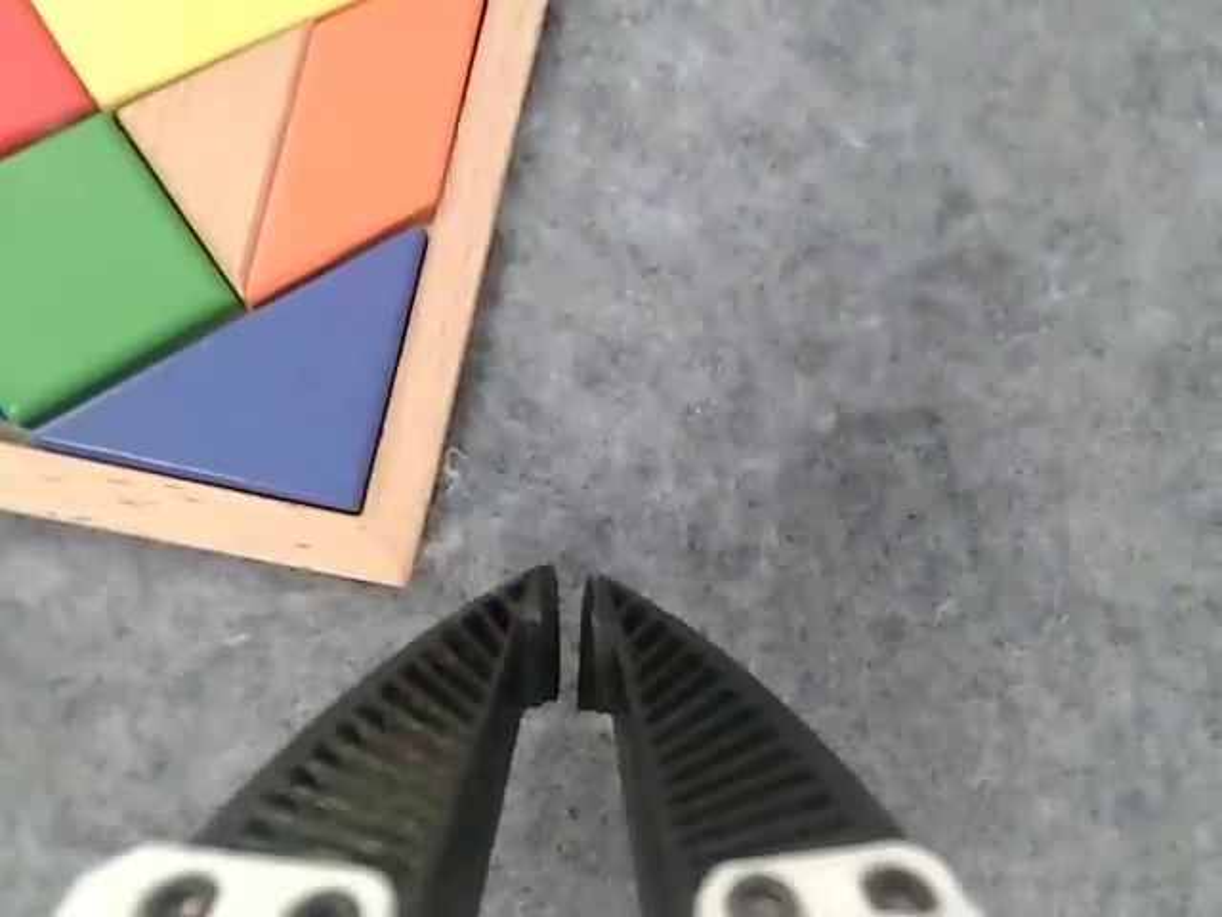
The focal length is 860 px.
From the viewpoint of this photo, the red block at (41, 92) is 0.130 m away.
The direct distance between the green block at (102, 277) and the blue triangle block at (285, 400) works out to 0.031 m.
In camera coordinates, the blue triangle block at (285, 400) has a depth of 0.132 m.
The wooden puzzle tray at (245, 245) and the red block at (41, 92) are 0.038 m apart.
